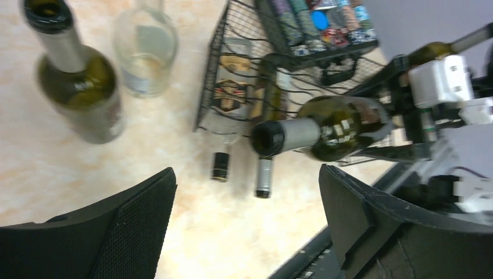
Estimate the camera's range to the rack at column 232, row 76. Answer in centimetres. 46.4 cm
You're trying to reach the rack at column 232, row 76. Move left or right? left
